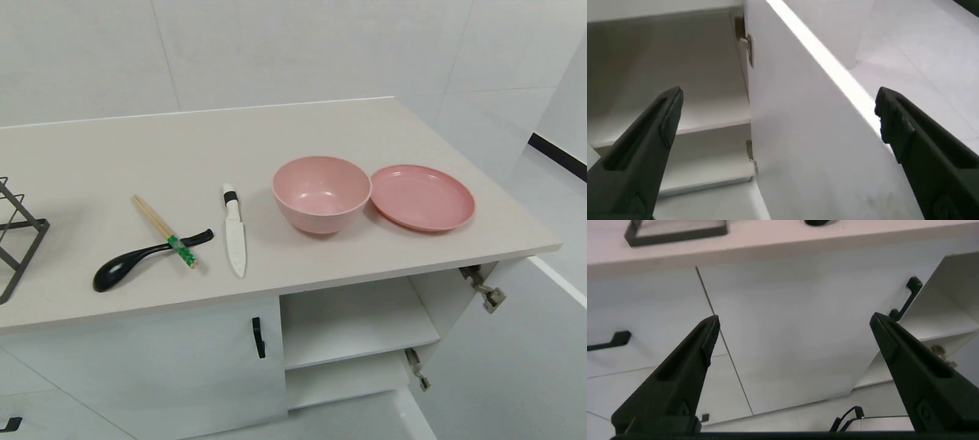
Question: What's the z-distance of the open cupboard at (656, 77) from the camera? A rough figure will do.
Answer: 654 millimeters.

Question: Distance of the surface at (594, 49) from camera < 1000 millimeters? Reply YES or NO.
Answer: YES.

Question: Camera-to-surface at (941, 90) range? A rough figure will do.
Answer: 1263 millimeters.

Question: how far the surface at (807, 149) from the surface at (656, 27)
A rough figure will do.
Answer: 733 millimeters.

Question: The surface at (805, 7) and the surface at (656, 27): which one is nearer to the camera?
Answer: The surface at (656, 27).

